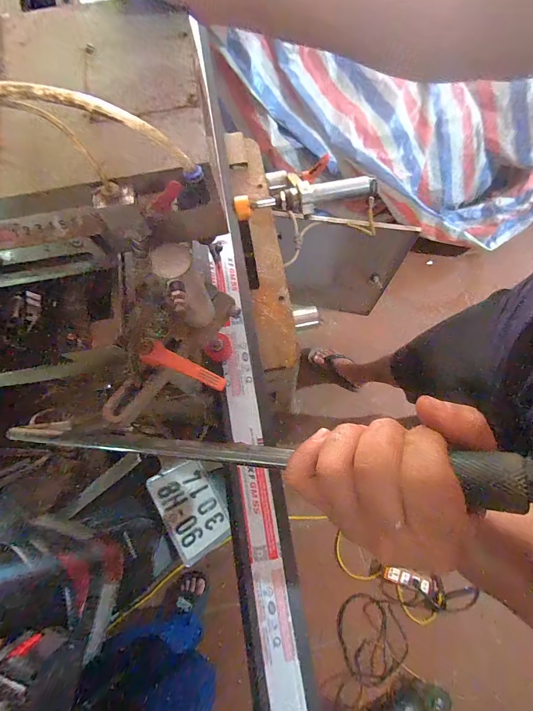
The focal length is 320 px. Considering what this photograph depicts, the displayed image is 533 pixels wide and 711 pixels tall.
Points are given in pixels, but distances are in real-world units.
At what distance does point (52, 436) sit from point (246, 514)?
32.1 cm

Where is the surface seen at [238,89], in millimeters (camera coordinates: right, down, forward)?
(-84, -842, 1040)

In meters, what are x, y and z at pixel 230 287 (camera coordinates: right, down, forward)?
(-0.059, -0.115, 0.552)

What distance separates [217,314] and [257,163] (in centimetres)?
47.0

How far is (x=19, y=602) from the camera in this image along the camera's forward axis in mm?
446

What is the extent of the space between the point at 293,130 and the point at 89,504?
3.973 ft

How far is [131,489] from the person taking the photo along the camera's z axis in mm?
681

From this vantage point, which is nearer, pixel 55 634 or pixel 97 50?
pixel 97 50

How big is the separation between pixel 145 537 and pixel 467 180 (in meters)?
1.62

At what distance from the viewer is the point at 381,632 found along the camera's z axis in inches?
46.37

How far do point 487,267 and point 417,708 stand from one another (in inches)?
70.62

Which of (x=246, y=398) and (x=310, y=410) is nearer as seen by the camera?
(x=246, y=398)

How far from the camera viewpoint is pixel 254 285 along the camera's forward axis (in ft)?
2.00

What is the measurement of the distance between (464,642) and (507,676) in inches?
6.68

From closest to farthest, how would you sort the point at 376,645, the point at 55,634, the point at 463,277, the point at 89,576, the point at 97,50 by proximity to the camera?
the point at 97,50 → the point at 55,634 → the point at 89,576 → the point at 376,645 → the point at 463,277

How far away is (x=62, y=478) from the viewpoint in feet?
2.09

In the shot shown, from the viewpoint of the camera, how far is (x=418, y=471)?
0.15 meters

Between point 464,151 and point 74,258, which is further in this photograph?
point 464,151

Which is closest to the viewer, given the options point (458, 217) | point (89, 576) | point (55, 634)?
point (55, 634)

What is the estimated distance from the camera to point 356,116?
3.419 feet

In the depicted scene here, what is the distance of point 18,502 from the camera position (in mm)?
566

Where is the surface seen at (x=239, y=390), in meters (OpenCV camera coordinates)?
(-0.040, 0.055, 0.505)

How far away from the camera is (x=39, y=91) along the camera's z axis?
21.4 cm
